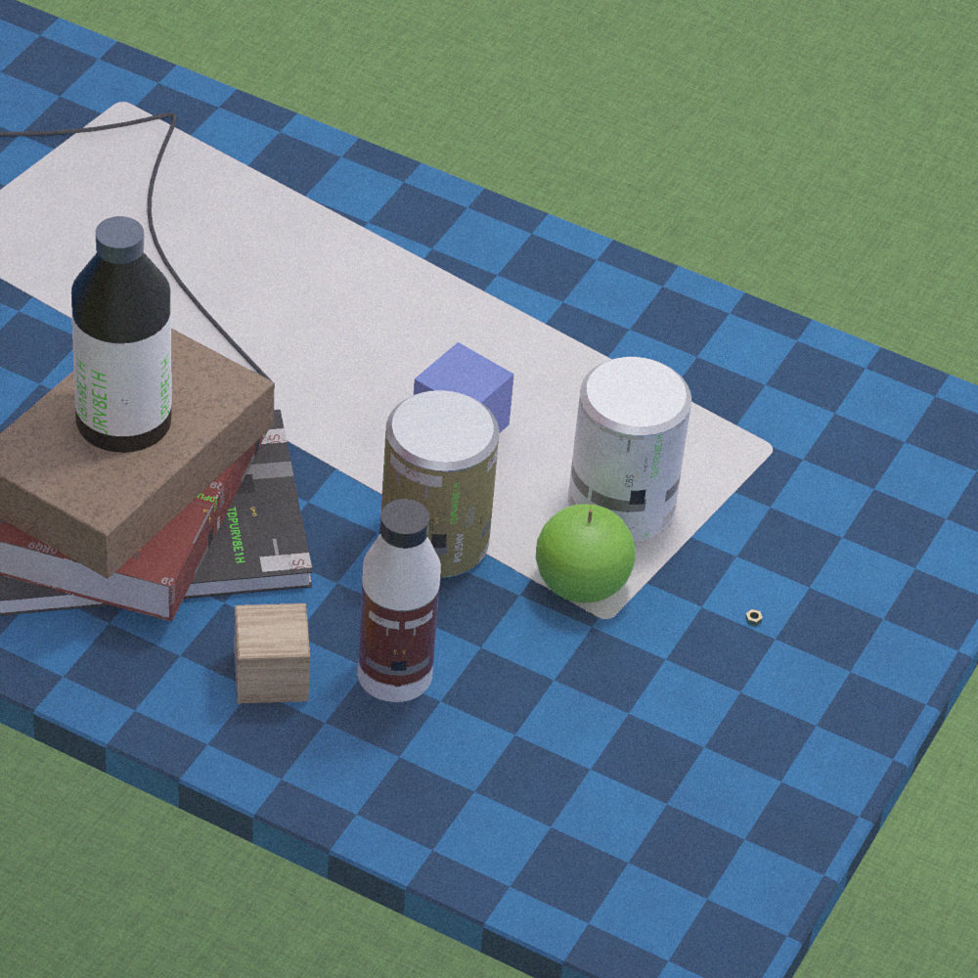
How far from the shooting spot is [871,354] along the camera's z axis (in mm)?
2394

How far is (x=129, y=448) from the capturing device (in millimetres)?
2148

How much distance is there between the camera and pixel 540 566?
2185 millimetres

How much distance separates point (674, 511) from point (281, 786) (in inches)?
13.95

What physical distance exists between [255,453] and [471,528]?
0.569 feet

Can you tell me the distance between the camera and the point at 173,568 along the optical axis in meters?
2.14

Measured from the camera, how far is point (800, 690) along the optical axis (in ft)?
7.10

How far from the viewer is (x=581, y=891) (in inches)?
80.26

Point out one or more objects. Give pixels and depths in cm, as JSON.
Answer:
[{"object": "cube", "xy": [272, 653], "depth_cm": 209.7}, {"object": "bottle", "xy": [121, 342], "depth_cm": 208.0}]

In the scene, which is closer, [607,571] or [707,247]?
[607,571]

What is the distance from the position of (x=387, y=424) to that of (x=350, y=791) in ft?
0.80

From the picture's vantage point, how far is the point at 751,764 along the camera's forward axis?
2118 millimetres

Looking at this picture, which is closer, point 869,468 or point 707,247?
point 869,468

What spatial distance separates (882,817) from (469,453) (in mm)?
351

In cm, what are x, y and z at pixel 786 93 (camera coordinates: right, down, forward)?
(34.0, -45.2, 379.7)

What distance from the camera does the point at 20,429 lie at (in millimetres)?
2159

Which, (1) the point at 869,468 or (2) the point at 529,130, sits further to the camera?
(2) the point at 529,130

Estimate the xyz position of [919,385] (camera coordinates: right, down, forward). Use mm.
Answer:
(308, -74, 2374)
